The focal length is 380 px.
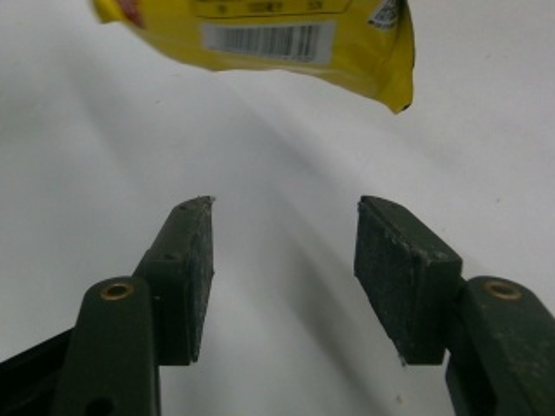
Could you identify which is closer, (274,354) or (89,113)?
(274,354)

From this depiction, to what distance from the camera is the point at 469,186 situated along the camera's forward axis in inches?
5.99

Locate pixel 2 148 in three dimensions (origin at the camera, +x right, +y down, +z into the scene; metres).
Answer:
(-0.153, -0.033, 0.200)

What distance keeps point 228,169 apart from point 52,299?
9.2cm

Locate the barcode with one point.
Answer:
(271, 40)

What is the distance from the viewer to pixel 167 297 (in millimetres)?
70

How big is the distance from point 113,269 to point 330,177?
0.325 feet

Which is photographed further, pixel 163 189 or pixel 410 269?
pixel 163 189

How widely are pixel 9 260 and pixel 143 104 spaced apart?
0.10 m

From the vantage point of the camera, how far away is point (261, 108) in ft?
0.62

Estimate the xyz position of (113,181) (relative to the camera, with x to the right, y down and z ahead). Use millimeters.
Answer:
(-79, -13, 178)

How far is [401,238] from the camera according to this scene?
0.08 metres

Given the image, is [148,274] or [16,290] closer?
[148,274]

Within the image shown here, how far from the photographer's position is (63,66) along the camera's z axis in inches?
9.03

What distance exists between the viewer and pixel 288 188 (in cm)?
16.2

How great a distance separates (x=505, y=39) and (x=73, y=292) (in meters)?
0.23

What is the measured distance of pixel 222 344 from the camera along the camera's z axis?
133mm

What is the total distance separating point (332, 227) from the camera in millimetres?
150
